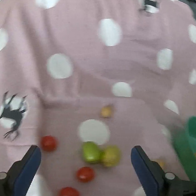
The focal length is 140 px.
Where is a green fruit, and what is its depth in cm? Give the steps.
Position in the image: (91, 156)
Edges: (82, 152), (102, 152)
Size in pixels = 102 − 82 = 20 px
Actual size ≈ 3.5 cm
Depth = focal length × actual size / size in pixels = 140 × 3.5 / 20 = 24.5 cm
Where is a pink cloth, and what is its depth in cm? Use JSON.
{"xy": [64, 30], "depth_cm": 31.0}
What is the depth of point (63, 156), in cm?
24.4
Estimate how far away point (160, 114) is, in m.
0.357
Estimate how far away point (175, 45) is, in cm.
34.2
